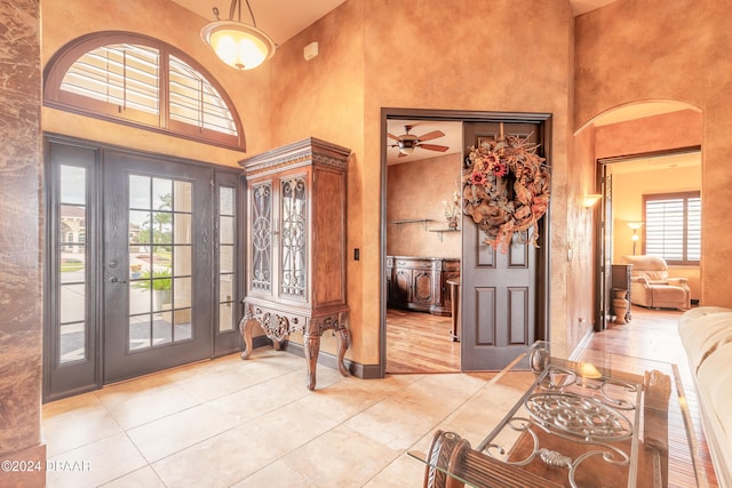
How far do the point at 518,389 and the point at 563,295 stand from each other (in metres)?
1.92

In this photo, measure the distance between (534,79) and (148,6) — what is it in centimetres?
385

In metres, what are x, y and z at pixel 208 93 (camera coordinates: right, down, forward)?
(-1.76, -1.69, 3.73)

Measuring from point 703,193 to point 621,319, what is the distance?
11.5 feet

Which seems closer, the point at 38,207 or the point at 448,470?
the point at 448,470

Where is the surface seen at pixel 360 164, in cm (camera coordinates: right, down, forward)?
(-5, -78, 323)

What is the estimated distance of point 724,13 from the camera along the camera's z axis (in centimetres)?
281

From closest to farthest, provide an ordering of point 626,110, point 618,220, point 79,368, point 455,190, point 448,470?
point 448,470, point 79,368, point 626,110, point 455,190, point 618,220

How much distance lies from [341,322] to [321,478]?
5.09ft

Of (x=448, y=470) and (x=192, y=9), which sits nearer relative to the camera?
(x=448, y=470)

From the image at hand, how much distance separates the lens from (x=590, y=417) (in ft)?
5.14

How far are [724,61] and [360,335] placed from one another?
156 inches

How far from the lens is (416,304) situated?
6.34m

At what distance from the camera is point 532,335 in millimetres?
3365

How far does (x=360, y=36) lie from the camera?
10.5ft

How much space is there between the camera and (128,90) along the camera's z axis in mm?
3143

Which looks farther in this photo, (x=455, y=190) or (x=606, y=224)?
(x=455, y=190)

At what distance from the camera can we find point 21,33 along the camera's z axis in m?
1.29

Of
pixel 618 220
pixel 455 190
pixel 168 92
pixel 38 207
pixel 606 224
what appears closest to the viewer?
pixel 38 207

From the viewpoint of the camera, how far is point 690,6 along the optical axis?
9.70 ft

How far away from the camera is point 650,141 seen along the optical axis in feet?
15.7

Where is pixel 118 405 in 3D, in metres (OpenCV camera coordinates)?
(-1.94, 1.27, 2.61)

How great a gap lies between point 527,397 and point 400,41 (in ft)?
10.5
